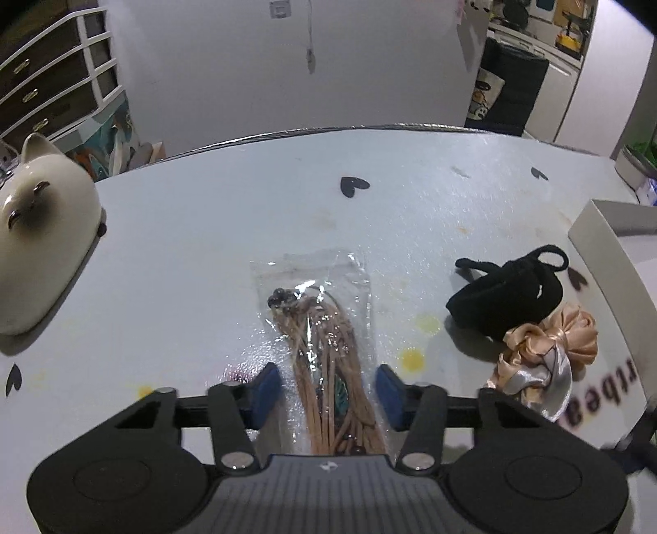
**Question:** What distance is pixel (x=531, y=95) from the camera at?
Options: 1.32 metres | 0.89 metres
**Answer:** 0.89 metres

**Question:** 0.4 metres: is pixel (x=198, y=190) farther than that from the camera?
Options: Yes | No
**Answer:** No

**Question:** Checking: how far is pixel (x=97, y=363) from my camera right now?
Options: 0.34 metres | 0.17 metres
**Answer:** 0.17 metres

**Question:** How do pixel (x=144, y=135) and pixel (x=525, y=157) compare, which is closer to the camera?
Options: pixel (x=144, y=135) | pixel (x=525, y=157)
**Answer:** pixel (x=525, y=157)

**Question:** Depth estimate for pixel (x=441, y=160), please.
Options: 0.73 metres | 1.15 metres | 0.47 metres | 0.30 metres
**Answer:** 0.30 metres

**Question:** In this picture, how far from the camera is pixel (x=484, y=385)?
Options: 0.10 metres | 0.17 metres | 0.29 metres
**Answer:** 0.17 metres

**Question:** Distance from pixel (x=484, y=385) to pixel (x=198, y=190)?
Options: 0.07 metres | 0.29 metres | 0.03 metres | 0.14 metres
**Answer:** 0.29 metres

